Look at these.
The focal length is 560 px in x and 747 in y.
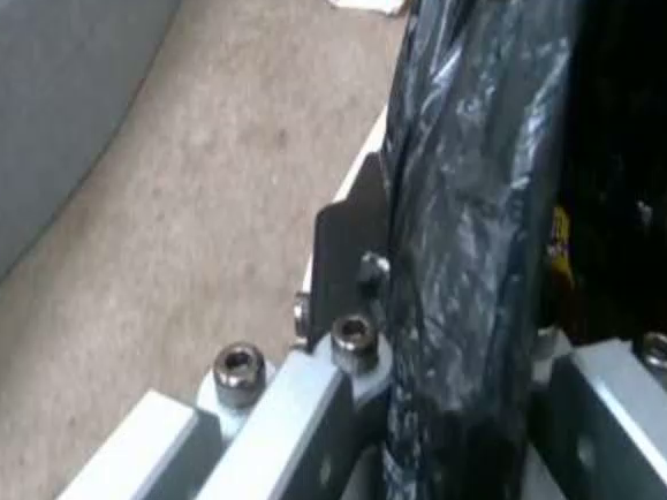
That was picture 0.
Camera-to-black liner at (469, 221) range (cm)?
About 9.4 centimetres
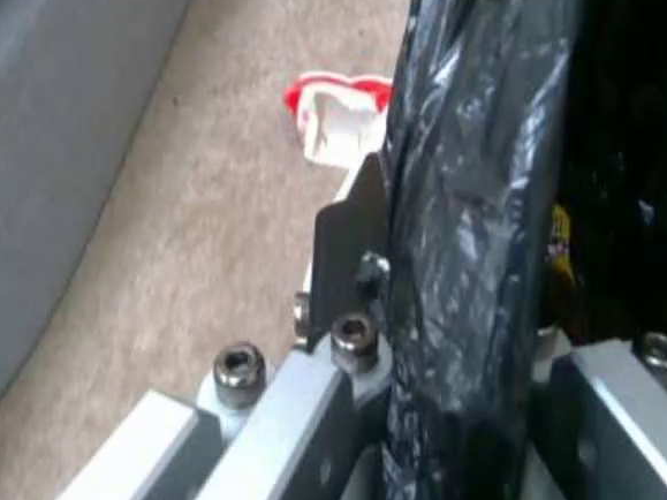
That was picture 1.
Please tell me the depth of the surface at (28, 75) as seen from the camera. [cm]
About 44.3 centimetres
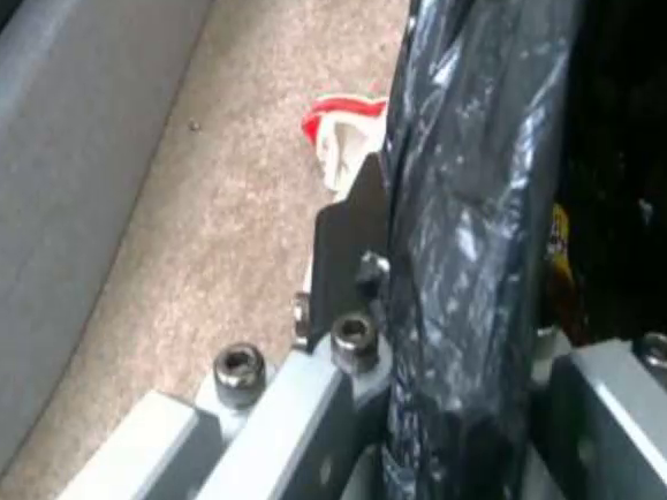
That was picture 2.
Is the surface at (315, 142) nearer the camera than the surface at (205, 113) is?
Yep
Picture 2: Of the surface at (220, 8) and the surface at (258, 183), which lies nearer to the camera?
The surface at (258, 183)
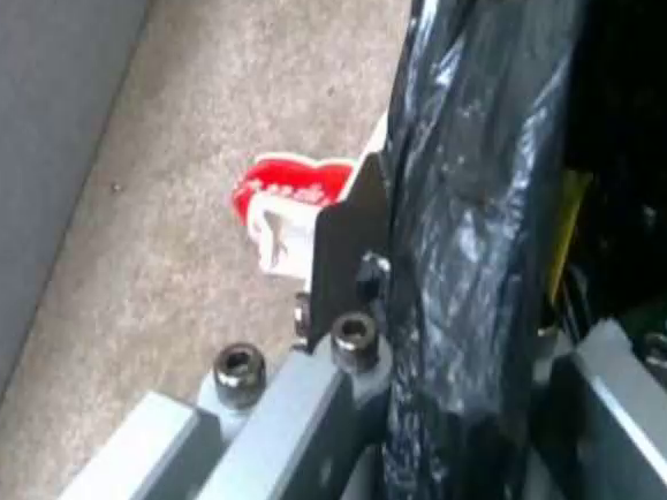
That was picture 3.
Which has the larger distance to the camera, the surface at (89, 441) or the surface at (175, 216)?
The surface at (175, 216)
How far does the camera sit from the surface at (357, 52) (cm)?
About 51.3 centimetres
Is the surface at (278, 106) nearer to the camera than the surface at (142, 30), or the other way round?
The surface at (278, 106)
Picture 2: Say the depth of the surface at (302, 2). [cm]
About 64.7 centimetres
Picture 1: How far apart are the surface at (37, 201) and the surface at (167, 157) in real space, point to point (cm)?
About 13.9 centimetres
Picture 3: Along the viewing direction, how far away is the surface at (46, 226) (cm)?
About 48.0 centimetres
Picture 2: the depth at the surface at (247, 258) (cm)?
About 51.0 centimetres
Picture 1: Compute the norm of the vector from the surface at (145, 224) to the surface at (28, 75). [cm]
About 14.7 centimetres
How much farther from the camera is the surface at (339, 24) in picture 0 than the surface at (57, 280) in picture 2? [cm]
15.8 centimetres
